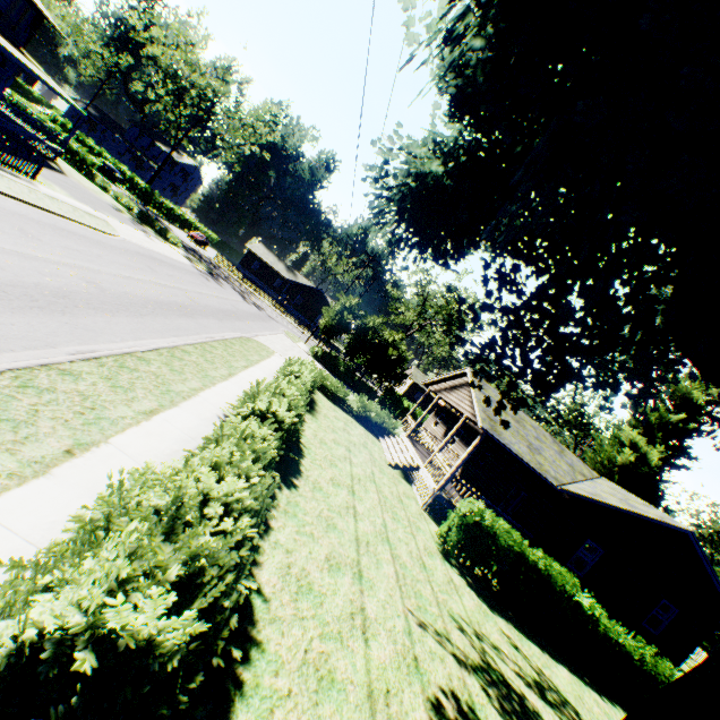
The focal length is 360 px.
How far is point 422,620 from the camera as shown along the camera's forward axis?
27.3ft

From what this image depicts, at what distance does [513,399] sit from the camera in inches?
273

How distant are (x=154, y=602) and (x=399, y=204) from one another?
6938 millimetres

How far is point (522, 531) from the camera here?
17.2 m

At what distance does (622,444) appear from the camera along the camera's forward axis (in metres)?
30.7

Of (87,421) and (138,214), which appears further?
(138,214)

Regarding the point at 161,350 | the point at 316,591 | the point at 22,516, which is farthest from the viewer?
the point at 161,350

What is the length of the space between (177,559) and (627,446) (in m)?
35.4

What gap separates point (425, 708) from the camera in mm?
6063

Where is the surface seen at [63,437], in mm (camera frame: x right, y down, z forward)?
(-4556, 1189, 5543)

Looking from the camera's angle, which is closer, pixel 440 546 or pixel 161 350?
pixel 161 350

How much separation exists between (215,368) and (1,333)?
250 inches

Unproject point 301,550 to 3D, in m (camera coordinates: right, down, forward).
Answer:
(-1.21, 3.92, 7.43)

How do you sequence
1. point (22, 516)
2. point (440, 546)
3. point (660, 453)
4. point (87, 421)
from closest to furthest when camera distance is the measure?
point (22, 516), point (87, 421), point (440, 546), point (660, 453)

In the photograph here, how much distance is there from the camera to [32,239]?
461 inches

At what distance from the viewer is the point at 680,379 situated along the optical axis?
2878cm

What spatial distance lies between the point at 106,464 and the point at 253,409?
407cm

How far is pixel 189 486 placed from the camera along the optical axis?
4.84 m

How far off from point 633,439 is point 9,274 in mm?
36934

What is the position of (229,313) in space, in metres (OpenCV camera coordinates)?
(-8.80, -3.16, 24.27)

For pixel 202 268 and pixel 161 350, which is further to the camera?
pixel 202 268

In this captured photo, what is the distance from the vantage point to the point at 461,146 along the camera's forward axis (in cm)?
829

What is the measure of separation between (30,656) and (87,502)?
7.96ft
